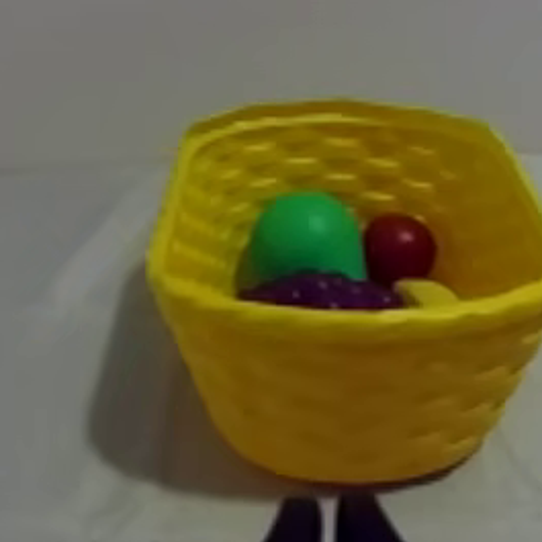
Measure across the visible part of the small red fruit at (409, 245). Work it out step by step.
Actual size ~ 4.3 cm
Edge pixels: (367, 253), (434, 242)
Size in pixels = sqrt((434 - 367)**2 + (253 - 242)**2) = 68 px
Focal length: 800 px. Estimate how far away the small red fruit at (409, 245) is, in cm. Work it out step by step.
Depth = focal length * actual size / size in pixels = 800 * 4.3 / 68 = 50.6 cm
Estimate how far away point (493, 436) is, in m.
0.399
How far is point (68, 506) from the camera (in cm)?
38.1
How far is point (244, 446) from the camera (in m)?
0.388
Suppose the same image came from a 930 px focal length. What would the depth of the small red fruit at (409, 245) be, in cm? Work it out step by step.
Depth = focal length * actual size / size in pixels = 930 * 4.3 / 68 = 58.8 cm
